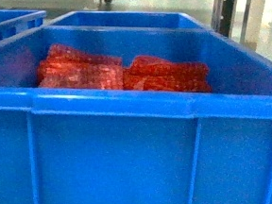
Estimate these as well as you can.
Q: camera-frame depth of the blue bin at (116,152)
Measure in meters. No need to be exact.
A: 0.32 m, roughly.
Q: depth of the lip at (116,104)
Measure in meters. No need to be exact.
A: 0.29 m, roughly.
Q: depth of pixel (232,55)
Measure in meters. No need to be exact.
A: 0.57 m, roughly.
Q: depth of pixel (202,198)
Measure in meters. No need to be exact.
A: 0.33 m, roughly.
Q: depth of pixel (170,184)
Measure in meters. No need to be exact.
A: 0.33 m, roughly.
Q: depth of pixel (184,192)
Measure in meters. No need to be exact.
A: 0.33 m, roughly.
